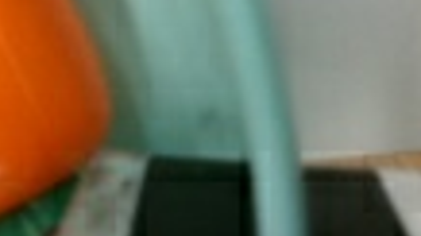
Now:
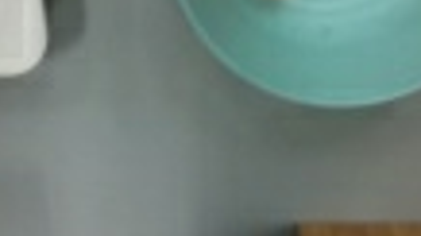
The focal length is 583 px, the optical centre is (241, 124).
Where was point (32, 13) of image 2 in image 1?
out of view
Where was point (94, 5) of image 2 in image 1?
out of view
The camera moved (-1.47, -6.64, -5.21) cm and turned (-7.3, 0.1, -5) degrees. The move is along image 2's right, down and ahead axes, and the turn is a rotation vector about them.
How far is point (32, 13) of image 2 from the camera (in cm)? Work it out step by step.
Match in image 1: out of view, so can't triangulate
Depth ≈ 21.2 cm
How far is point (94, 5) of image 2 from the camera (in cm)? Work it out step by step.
Match in image 1: out of view, so can't triangulate
Depth ≈ 26.2 cm
